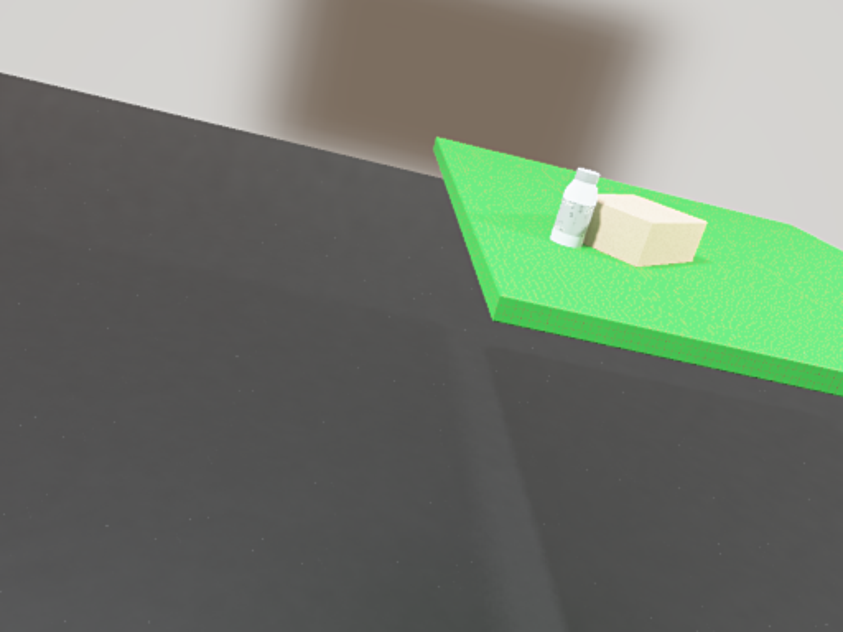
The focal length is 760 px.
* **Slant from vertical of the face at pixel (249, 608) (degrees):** 90 degrees
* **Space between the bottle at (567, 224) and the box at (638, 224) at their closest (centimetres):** 0.8 cm
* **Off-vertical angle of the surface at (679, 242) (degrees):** 0 degrees
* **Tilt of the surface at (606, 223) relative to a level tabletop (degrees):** 90 degrees
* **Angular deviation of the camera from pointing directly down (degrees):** 70 degrees
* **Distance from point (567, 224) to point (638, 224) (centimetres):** 9.0 cm
